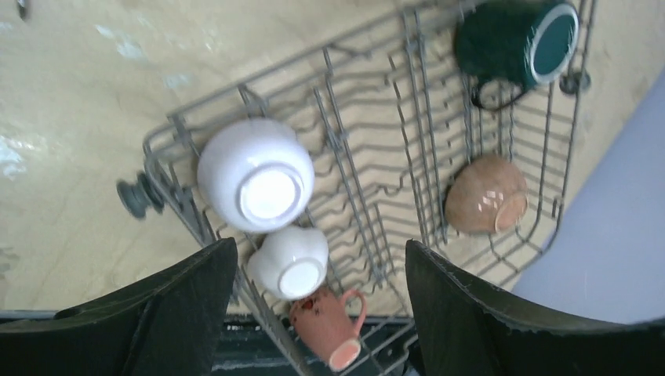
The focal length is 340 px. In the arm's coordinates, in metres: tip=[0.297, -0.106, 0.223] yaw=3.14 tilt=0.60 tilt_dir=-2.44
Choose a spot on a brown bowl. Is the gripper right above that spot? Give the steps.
Brown bowl: at (485, 200)
Spot straight below the gripper: (231, 136)
Error right in the image ≈ 0.317 m
Error up in the image ≈ -0.126 m
Image right, in the arm's axes = (cos(yaw), sin(yaw)) = (cos(3.14), sin(3.14)) = (-1.000, 0.002)
Image up, in the arm's axes = (-sin(yaw), cos(yaw)) = (-0.002, -1.000)
Move = error right * image right + error up * image up = 0.317 * (-1.000, 0.002) + (-0.126) * (-0.002, -1.000) = (-0.317, 0.127) m
New position = tip + move = (0.297, -0.106) + (-0.317, 0.127) = (-0.020, 0.021) m
Length of the move = sqrt((-0.317)^2 + 0.127^2) = 0.341 m
Lined up (within 0.02 m)? 0.341 >= 0.02, so no
